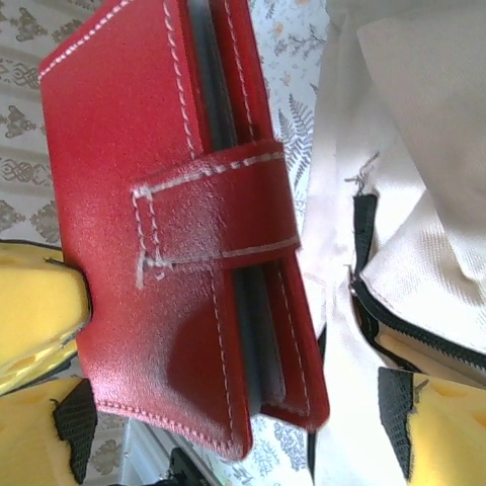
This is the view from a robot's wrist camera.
Input: How far does the wallet at (172, 222) sit to either side of the jaws? (in cm) Positive means left.
Output: +1.5
Input: What distance separates the wallet at (172, 222) from the camera? (in cm)
Output: 9.0
